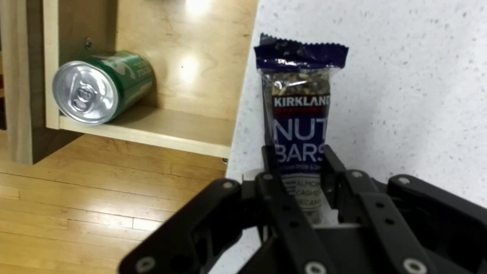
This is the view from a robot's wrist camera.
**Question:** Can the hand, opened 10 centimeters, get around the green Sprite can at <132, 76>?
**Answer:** yep

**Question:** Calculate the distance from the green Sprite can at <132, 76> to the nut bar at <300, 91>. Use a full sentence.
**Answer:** The distance from the green Sprite can at <132, 76> to the nut bar at <300, 91> is 0.192 meters.

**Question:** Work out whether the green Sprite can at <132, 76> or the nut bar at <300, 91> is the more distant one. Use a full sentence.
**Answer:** Of the green Sprite can at <132, 76> and the nut bar at <300, 91>, the one with the larger depth is the green Sprite can.

